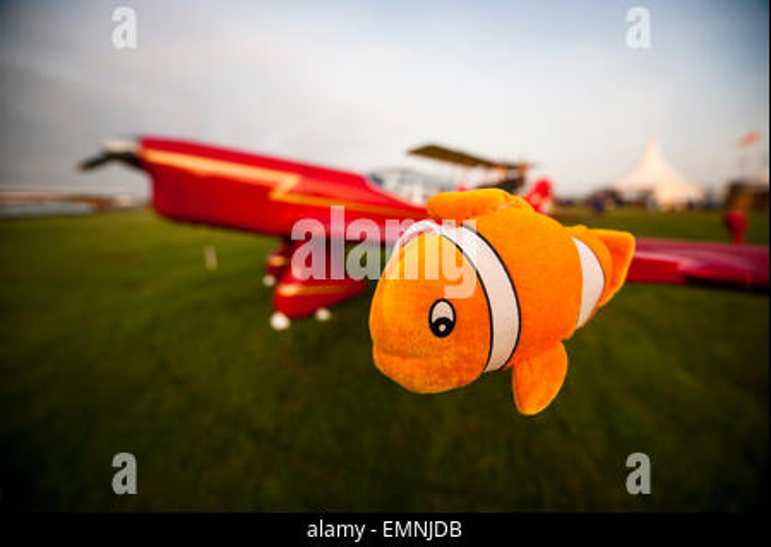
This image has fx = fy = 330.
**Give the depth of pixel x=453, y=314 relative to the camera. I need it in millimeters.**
about 228 mm

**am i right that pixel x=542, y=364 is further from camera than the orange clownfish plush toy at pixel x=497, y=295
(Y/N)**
Y

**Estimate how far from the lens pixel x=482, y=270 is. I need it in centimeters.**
about 23.6 cm

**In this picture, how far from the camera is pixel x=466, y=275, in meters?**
about 0.232 m

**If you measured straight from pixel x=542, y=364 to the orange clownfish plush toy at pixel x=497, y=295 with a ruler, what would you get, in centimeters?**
about 10.2 cm

